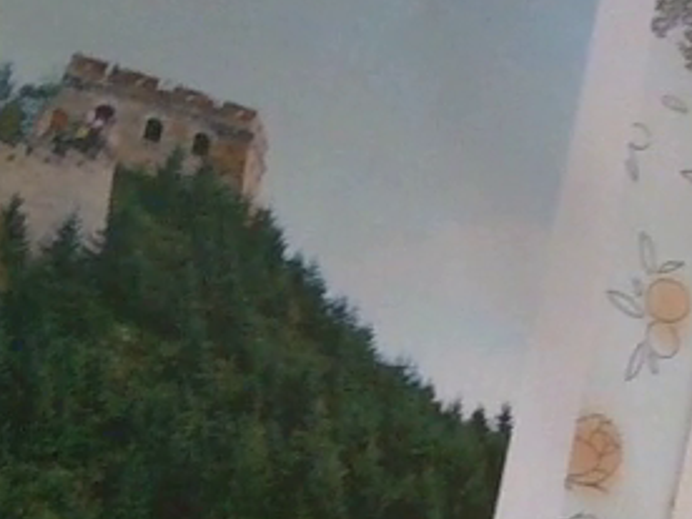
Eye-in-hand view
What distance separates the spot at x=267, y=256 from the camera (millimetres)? 206
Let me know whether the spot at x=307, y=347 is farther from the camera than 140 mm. yes
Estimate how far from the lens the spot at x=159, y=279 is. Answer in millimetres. 197
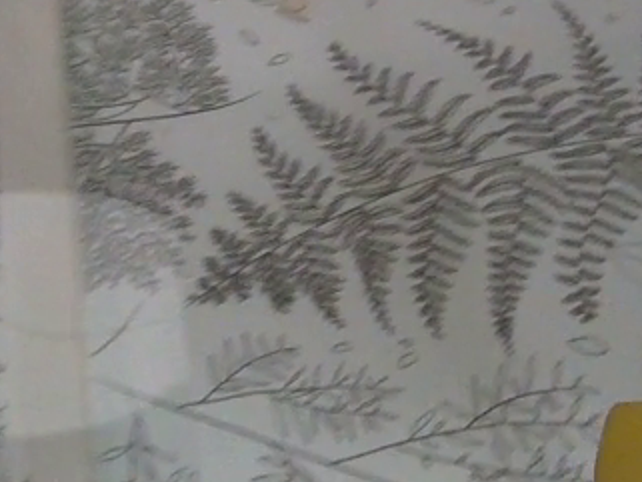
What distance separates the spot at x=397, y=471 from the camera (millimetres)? 201
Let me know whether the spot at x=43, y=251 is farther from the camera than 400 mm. no
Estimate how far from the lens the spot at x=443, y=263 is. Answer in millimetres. 219
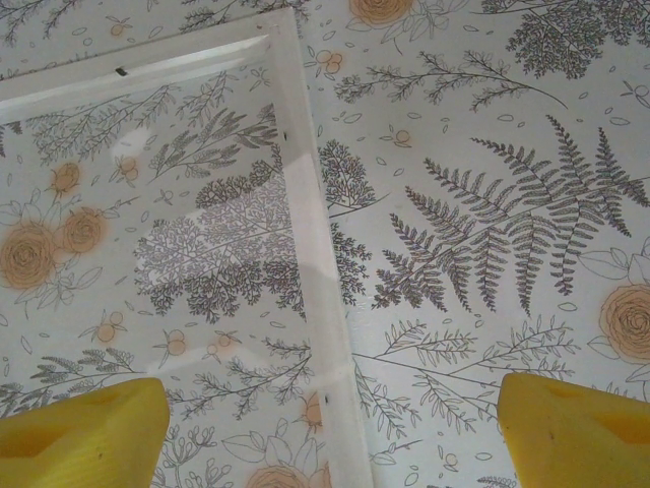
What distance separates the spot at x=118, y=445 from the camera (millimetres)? 74
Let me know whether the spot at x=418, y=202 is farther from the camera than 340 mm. no
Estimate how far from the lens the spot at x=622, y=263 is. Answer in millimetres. 208
